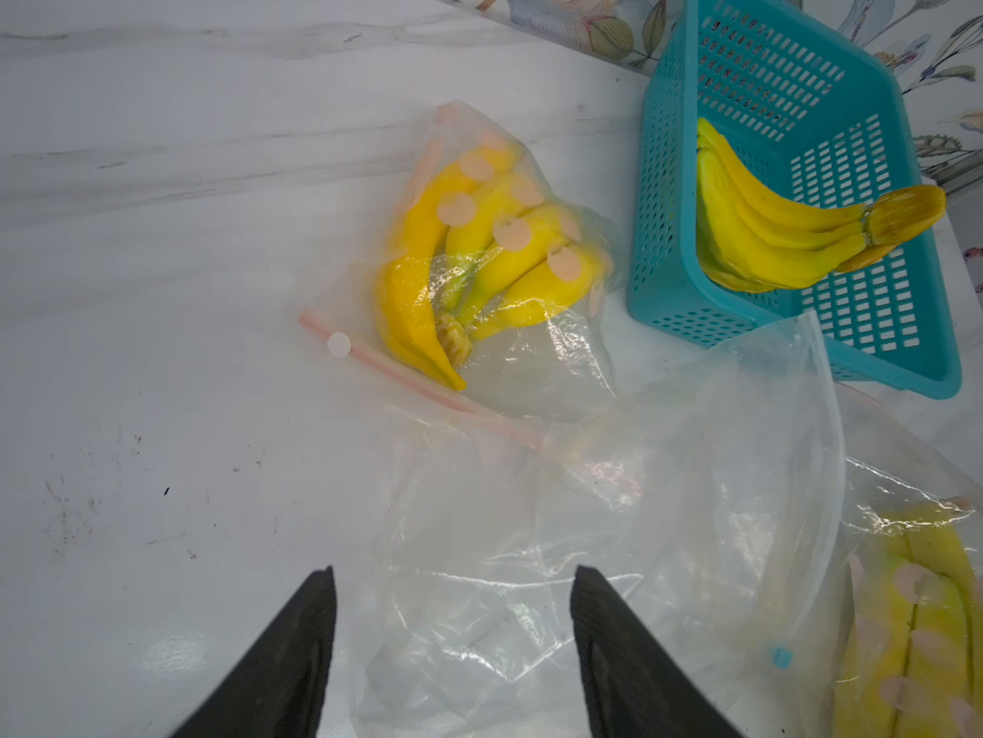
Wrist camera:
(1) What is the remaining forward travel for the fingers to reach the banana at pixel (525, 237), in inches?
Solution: The banana at pixel (525, 237): 7.9 inches.
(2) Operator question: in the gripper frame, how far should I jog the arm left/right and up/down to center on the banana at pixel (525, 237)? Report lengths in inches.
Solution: Aligning the claw with the banana at pixel (525, 237) in the gripper's frame takes 1.7 inches right and 1.4 inches up.
